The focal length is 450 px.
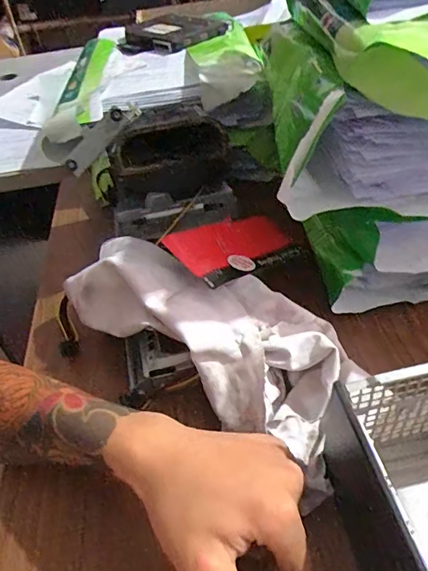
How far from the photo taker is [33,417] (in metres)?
0.307

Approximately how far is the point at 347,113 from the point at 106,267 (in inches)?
8.93

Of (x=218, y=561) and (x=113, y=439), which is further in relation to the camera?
(x=113, y=439)

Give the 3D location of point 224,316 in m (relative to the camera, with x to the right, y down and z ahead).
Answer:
(0.008, 0.024, 0.352)

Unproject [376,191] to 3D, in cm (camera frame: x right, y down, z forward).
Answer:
(13.7, -8.0, 38.3)

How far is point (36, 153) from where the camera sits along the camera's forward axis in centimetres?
71.6

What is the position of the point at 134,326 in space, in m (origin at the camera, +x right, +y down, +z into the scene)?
(-0.064, 0.033, 0.367)

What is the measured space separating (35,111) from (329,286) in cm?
85.3

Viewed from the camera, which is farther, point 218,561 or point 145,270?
point 145,270

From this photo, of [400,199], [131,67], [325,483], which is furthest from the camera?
[131,67]

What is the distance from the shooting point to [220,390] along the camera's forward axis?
1.119 feet

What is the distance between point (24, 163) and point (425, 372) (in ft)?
2.218

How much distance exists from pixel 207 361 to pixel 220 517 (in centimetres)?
12.3

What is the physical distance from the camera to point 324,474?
0.309 metres

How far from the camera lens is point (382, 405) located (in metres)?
0.286

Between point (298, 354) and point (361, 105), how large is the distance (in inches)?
7.36

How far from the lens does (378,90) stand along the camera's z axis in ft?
1.042

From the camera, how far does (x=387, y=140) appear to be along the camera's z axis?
35.3 cm

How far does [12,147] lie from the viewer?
2.581 feet

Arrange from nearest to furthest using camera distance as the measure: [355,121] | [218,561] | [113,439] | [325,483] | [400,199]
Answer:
[218,561] < [113,439] < [325,483] < [355,121] < [400,199]

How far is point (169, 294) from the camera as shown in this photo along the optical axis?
1.222 feet

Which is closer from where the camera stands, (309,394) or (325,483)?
(325,483)

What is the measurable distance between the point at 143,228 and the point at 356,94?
26.8 cm
